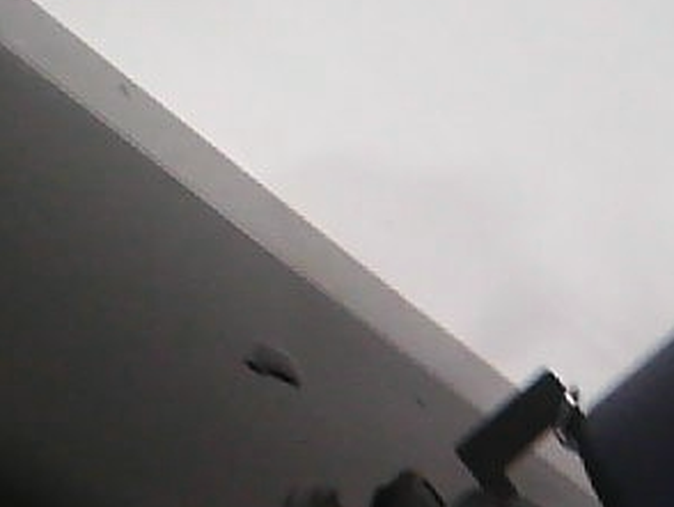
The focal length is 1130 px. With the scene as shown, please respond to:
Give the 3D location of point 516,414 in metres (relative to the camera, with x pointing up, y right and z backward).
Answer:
(-0.065, 0.073, -0.458)

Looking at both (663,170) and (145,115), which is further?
(663,170)

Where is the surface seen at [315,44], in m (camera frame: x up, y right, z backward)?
(0.105, -0.011, -0.568)

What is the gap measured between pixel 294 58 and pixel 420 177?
0.094m

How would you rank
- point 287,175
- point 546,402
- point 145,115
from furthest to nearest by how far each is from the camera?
point 287,175 → point 145,115 → point 546,402

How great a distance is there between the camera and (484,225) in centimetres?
61.9

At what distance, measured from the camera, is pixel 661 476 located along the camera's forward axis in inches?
13.41

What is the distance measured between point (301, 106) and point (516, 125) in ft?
0.376

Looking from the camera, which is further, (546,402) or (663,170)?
(663,170)

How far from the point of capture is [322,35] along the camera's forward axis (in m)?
0.567

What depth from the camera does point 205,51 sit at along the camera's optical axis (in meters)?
0.566

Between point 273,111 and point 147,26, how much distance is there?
75mm

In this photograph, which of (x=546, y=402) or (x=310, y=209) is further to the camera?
(x=310, y=209)

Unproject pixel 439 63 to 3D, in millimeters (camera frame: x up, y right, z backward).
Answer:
(98, 52, -577)

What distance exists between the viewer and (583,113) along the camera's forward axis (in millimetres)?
595

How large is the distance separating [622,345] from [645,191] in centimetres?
9.7

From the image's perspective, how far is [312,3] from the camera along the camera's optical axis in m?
0.559

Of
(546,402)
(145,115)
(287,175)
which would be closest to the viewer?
(546,402)

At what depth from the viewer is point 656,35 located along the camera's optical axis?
0.579m

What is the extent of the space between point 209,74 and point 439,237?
0.153 metres

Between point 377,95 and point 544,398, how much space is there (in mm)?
202

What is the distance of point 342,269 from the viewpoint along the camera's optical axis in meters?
0.590

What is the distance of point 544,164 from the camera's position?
605 mm
